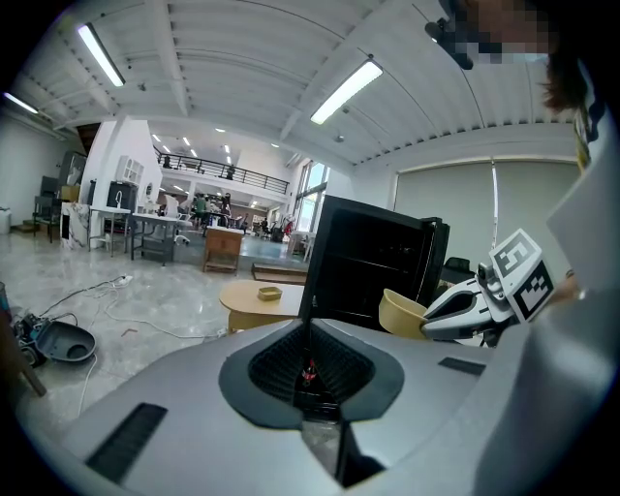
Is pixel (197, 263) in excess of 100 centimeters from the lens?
Yes
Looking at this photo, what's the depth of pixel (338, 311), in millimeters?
Somewhere near 514 millimeters.
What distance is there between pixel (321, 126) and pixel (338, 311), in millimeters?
About 2899 millimeters apart.
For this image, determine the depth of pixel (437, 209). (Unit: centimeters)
Its depth is about 183.1 centimeters.
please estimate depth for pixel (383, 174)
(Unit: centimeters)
It's about 256.1 centimeters away.
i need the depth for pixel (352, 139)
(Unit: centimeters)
The camera is 234.8 centimeters from pixel (352, 139).
